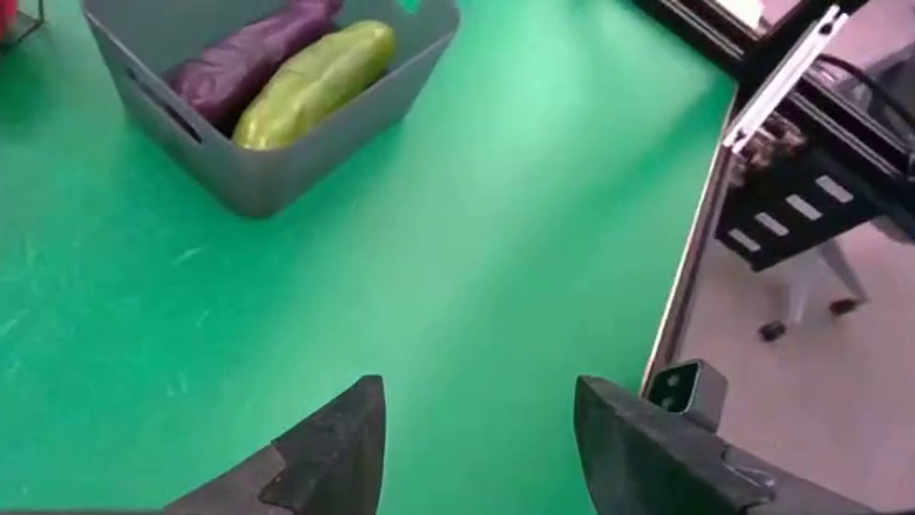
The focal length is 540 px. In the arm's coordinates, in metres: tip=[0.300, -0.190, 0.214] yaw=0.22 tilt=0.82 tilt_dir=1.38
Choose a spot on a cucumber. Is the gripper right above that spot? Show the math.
Cucumber: pixel (313, 83)
Going straight down, the gripper lands at: (299, 478)
Offset right in the picture ≈ -0.020 m, ignoring height (the point only appears right of the landing spot because of the viewpoint)
Offset up in the picture ≈ 0.234 m
Picture right, in the arm's axes = (cos(yaw), sin(yaw)) = (cos(0.22), sin(0.22)) = (0.976, 0.218)
Picture up, in the arm's axes = (-sin(yaw), cos(yaw)) = (-0.218, 0.976)
Move = offset right × picture right + offset up × picture up = -0.020 × (0.976, 0.218) + 0.234 × (-0.218, 0.976) = (-0.071, 0.224) m
New position = tip + move = (0.300, -0.190) + (-0.071, 0.224) = (0.229, 0.034) m
Length of the move = √((-0.071)² + 0.224²) = 0.235 m
Lined up (within 0.02 m)? 0.235 ≥ 0.02, so no
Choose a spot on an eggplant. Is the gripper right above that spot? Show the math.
Eggplant: pixel (244, 60)
Going straight down, the gripper lands at: (299, 478)
Offset right in the picture ≈ -0.063 m
Offset up in the picture ≈ 0.247 m
Picture right, in the arm's axes = (cos(yaw), sin(yaw)) = (cos(0.22), sin(0.22)) = (0.976, 0.218)
Picture up, in the arm's axes = (-sin(yaw), cos(yaw)) = (-0.218, 0.976)
Move = offset right × picture right + offset up × picture up = -0.063 × (0.976, 0.218) + 0.247 × (-0.218, 0.976) = (-0.115, 0.227) m
New position = tip + move = (0.300, -0.190) + (-0.115, 0.227) = (0.185, 0.037) m
Length of the move = √((-0.115)² + 0.227²) = 0.254 m
Lined up (within 0.02 m)? 0.254 ≥ 0.02, so no
